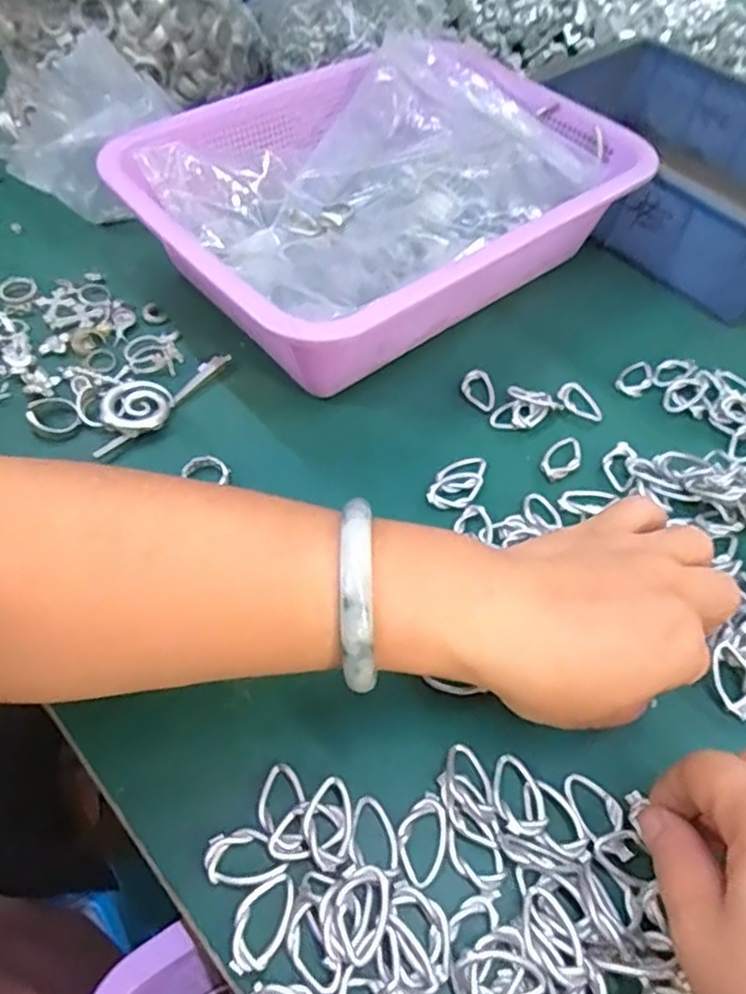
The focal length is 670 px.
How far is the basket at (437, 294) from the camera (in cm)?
44.0
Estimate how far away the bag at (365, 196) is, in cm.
44.3
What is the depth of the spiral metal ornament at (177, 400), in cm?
38.6
